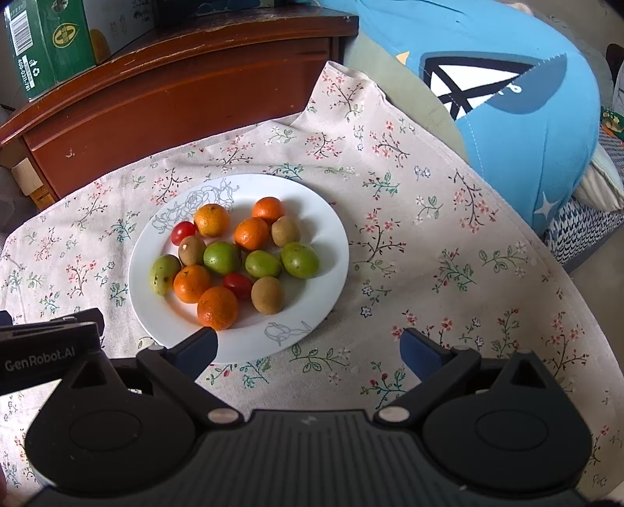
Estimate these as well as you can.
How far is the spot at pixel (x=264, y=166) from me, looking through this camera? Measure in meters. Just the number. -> 0.318
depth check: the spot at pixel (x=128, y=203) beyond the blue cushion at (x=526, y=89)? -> Yes
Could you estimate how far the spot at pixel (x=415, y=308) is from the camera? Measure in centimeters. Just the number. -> 22.8
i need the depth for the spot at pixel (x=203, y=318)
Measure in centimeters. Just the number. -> 19.7
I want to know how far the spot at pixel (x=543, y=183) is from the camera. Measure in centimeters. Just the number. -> 14.9
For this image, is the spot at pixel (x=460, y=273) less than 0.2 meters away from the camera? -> No
